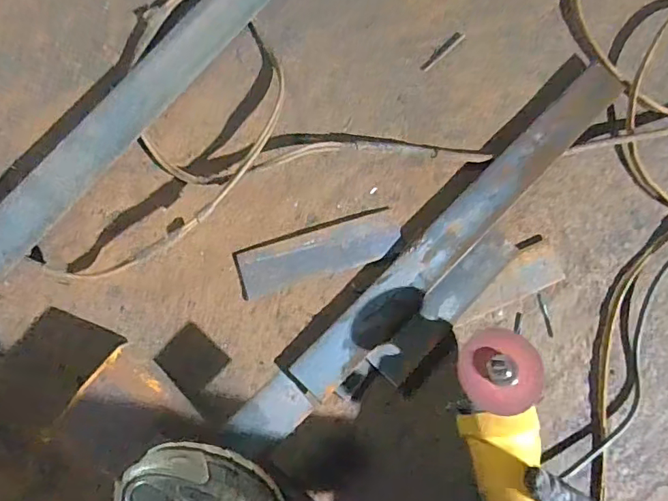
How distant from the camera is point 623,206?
1.920 feet

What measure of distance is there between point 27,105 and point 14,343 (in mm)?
230

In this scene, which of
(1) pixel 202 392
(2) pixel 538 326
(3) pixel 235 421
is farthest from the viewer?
(2) pixel 538 326

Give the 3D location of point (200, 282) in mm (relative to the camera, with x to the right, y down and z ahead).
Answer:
(-135, 32, 517)

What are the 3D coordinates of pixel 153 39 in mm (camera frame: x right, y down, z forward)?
(-181, -212, 514)

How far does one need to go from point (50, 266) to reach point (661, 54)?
0.717m

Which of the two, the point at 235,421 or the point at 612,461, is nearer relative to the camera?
the point at 235,421

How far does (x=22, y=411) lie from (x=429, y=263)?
16.51 inches

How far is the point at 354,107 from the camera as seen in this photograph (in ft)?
1.818

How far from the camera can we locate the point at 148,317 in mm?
508

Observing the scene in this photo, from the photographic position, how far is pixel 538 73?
575 mm

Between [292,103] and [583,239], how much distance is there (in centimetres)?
35.5

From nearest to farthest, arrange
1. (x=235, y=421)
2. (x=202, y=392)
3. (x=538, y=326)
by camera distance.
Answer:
(x=235, y=421), (x=202, y=392), (x=538, y=326)

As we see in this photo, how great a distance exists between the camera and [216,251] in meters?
0.519

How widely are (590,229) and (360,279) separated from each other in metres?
0.271

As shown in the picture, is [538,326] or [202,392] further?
[538,326]

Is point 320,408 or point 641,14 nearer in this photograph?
point 320,408

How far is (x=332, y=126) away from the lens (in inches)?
21.64

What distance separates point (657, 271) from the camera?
57.8cm

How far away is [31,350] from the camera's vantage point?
0.489 metres

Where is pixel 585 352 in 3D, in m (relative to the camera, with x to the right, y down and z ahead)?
(0.276, 0.112, 0.564)

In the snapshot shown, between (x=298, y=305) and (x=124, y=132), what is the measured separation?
0.804 feet

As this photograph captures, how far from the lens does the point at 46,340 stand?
0.491 m
